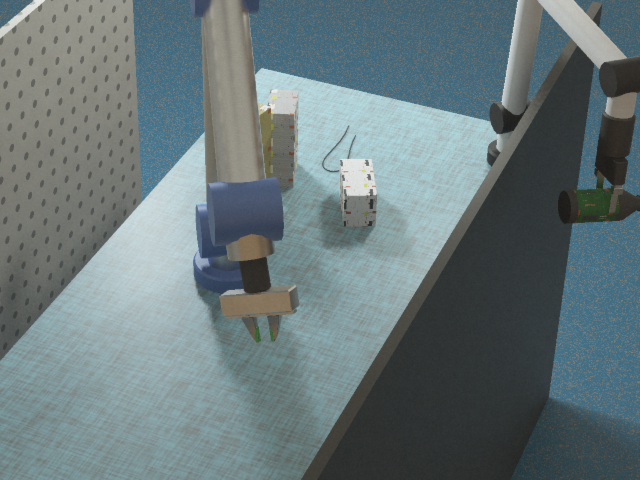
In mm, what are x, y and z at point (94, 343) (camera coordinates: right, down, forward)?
(-398, 183, 2986)

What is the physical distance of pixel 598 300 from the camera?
14.084ft

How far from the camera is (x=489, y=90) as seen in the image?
5.119 m

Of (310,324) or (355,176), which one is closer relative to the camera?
(310,324)

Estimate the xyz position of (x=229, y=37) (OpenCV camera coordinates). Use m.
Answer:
(-0.147, -0.329, 2.750)

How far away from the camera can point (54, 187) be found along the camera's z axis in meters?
3.695

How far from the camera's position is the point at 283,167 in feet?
11.052

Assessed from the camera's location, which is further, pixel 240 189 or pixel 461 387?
pixel 461 387

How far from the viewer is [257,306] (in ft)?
8.733

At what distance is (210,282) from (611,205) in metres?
0.745

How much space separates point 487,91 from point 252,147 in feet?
8.328

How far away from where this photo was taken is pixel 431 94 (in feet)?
16.707

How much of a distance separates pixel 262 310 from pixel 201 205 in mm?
469

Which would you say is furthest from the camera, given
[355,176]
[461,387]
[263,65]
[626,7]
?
[626,7]

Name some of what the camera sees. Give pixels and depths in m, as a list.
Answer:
- bottle [595, 206]: 3.080 m

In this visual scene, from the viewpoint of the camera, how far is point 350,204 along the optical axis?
3260mm

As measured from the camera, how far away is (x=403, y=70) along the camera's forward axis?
520.4 centimetres

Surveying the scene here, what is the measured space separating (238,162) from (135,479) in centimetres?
53.7
